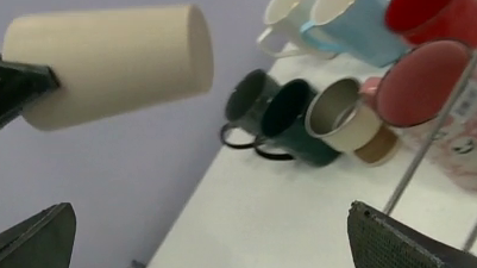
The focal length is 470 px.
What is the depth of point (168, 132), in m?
0.863
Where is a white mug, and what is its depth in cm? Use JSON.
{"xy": [289, 8], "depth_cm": 68.2}
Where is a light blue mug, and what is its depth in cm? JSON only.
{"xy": [344, 25], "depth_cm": 55.6}
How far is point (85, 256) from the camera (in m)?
0.858
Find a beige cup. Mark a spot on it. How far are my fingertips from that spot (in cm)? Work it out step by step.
Where the fingertips would meet: at (208, 202), depth ≈ 14.9 cm
Beige cup: at (355, 136), depth ≈ 49.6 cm
Ahead = object depth - fingertip depth = 49.6 - 14.9 = 34.7 cm
Right of the fingertips ≈ 15.2 cm
Down from the fingertips ≈ -2.9 cm
Total distance = √(ahead² + right² + down²) = √(34.7² + 15.2² + (-2.9)²) = 38.0 cm
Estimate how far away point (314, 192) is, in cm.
59.4
